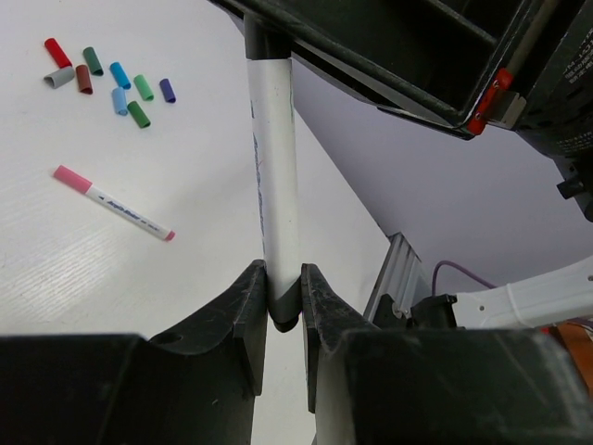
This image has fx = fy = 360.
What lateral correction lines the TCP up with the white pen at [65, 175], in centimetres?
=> 20.7 centimetres to the left
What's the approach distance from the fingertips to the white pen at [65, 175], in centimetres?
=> 16.2 centimetres
